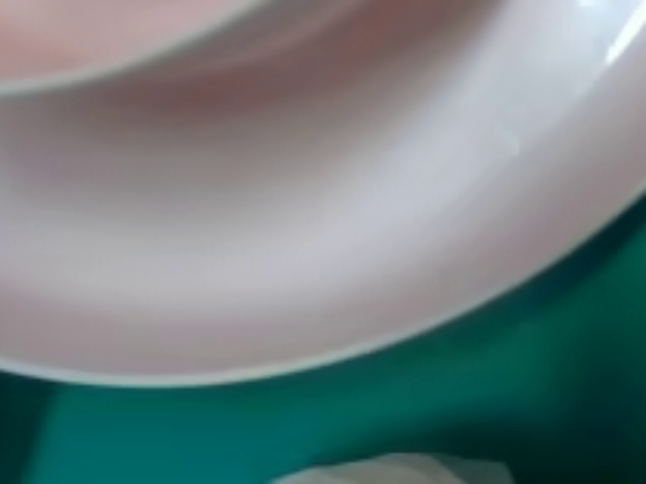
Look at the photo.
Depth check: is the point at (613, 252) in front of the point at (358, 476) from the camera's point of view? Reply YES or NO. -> NO
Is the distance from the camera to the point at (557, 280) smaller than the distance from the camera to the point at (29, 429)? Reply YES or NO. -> YES
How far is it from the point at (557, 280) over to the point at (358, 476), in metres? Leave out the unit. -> 0.04
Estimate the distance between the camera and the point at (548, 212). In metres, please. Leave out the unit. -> 0.12
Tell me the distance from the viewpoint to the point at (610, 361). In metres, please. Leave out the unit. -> 0.14
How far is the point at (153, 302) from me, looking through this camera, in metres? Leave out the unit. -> 0.14
